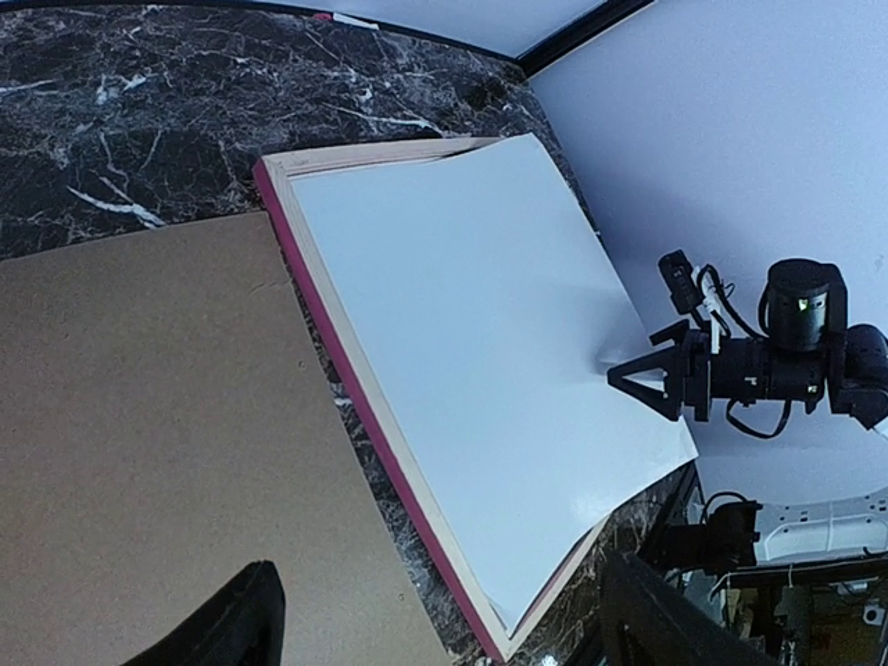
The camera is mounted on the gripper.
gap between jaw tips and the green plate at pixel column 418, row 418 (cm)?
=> green plate not visible
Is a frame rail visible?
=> yes
